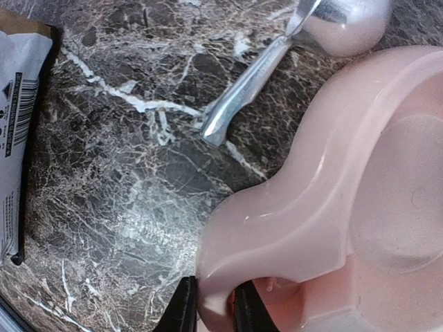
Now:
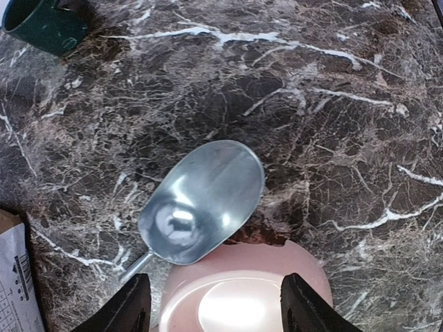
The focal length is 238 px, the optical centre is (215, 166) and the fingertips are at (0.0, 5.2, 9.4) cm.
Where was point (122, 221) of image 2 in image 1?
[251, 44]
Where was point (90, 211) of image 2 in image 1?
[191, 21]
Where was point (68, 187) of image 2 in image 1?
out of view
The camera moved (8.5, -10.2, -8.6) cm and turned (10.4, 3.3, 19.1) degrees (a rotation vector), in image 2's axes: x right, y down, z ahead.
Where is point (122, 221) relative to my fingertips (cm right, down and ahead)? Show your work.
In image 1: (251, 44)
Lens distortion: too large to triangulate
Estimated depth ≈ 21.7 cm
Right of the camera ≈ -9.1 cm
Down from the camera ≈ 5.4 cm
Offset = (right, down, depth) - fingertips = (-9.1, 5.4, 21.7) - (0.0, 5.2, 9.4) = (-9.1, 0.2, 12.3) cm
Is that point where the fingertips would close? no
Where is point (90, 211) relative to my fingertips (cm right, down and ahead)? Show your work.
In image 1: (191, 21)
Lens distortion: too large to triangulate
Estimated depth ≈ 22.3 cm
Right of the camera ≈ -13.1 cm
Down from the camera ≈ 4.8 cm
Offset = (right, down, depth) - fingertips = (-13.1, 4.8, 22.3) - (0.0, 5.2, 9.4) = (-13.1, -0.4, 12.9) cm
Is that point where the fingertips would close? no
